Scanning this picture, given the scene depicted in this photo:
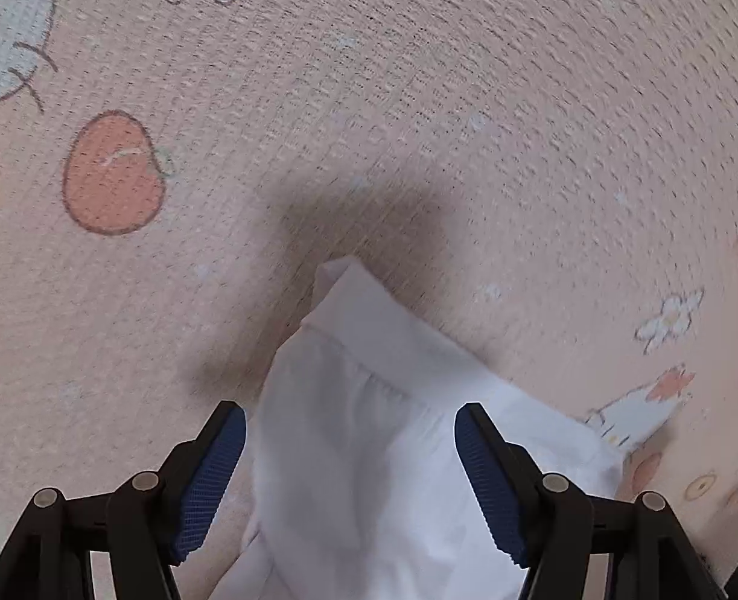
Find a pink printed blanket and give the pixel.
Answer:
[475, 78]

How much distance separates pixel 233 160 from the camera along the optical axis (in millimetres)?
83

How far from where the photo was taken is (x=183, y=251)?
0.10m

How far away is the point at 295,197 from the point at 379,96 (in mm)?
33

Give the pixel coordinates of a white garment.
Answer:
(372, 476)

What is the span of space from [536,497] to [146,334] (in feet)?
0.47

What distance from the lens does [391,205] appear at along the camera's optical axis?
0.297 ft

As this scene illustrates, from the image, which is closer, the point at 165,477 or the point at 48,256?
the point at 165,477

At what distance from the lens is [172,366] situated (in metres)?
0.14

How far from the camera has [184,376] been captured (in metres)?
0.14

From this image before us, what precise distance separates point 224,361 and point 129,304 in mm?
44

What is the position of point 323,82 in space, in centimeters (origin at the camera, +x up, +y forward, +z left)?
(4.8, 7.1, 0.9)

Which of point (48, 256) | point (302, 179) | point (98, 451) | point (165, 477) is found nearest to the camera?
point (165, 477)

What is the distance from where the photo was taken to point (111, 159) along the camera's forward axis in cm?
8.3

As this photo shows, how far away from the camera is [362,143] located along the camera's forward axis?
0.08 metres

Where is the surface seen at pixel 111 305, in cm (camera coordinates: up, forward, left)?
(-0.2, 12.2, 10.2)

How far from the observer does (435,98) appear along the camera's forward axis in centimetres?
7.2

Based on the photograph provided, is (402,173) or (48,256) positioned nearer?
(402,173)

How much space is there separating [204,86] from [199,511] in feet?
0.33
